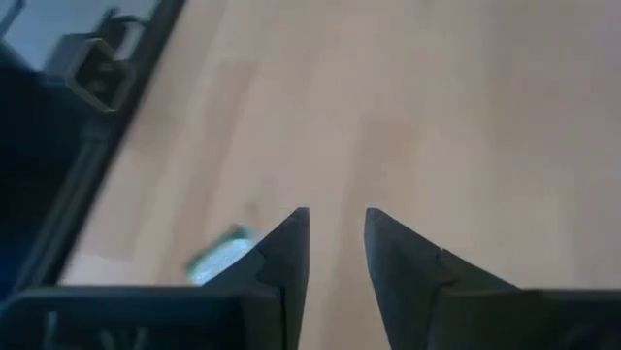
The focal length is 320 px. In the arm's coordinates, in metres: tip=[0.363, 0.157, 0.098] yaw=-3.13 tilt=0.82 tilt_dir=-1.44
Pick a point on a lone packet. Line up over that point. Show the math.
Lone packet: pixel (218, 255)
Where the gripper would land: (346, 272)
Gap right in the image ≈ -0.082 m
Gap up in the image ≈ 0.011 m
Image right, in the arm's axes = (cos(yaw), sin(yaw)) = (cos(-3.13), sin(-3.13)) = (-1.000, -0.012)
Image up, in the arm's axes = (-sin(yaw), cos(yaw)) = (0.012, -1.000)
Move = gap right · image right + gap up · image up = -0.082 · (-1.000, -0.012) + 0.011 · (0.012, -1.000) = (0.082, -0.010) m
Goal = tip + move = (0.363, 0.157) + (0.082, -0.010) = (0.445, 0.147) m
Length of the move = √(0.082² + (-0.010)²) = 0.083 m
Lined up already (within 0.02 m)? 0.083 ≥ 0.02, so no
